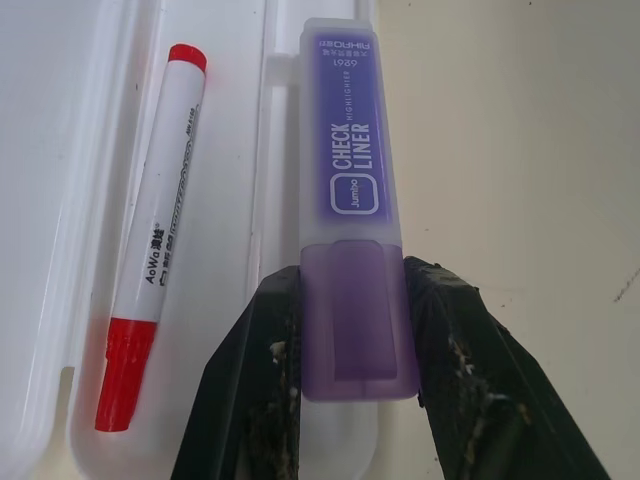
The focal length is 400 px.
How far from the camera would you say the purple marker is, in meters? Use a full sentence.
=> The camera sees the purple marker at a depth of 0.096 m.
